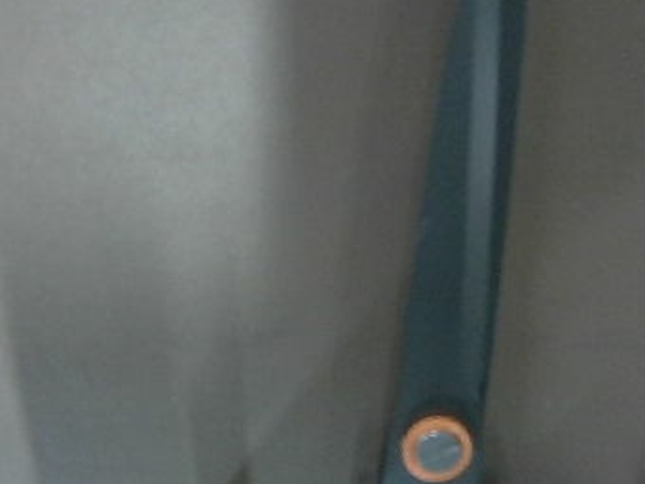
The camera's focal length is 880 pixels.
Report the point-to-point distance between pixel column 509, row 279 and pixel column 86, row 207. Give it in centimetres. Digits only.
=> 6.3
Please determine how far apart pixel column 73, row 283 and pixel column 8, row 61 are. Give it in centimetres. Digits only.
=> 3.3
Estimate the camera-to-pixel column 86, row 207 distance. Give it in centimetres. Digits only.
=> 12.8
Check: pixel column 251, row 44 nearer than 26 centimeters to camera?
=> Yes.
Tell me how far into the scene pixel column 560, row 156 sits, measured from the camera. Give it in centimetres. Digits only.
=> 12.4
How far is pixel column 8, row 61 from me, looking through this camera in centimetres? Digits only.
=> 12.0
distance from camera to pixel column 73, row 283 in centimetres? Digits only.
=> 13.2
